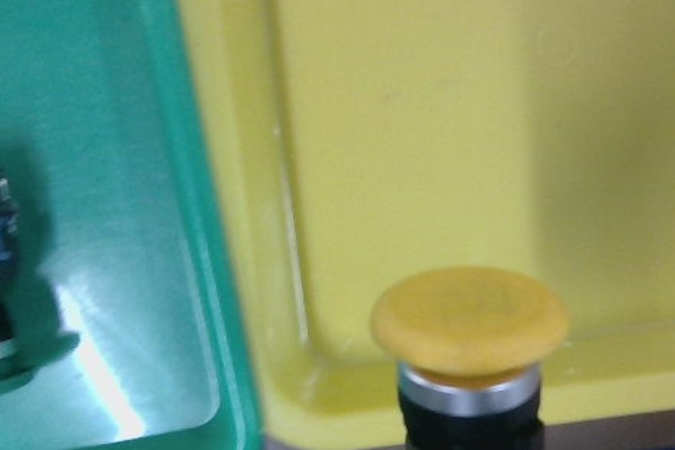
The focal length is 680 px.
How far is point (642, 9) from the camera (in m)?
0.252
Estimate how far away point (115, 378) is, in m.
0.260
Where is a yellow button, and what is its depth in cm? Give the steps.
Location: (465, 320)
Edge pixels: (372, 322), (568, 322)
Apparent span = 568 - 372 = 196 px
Physical span ≈ 4.2 cm
Depth = focal length × physical span / apparent span = 680 × 4.2 / 196 = 14.6 cm
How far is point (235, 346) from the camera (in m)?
0.231
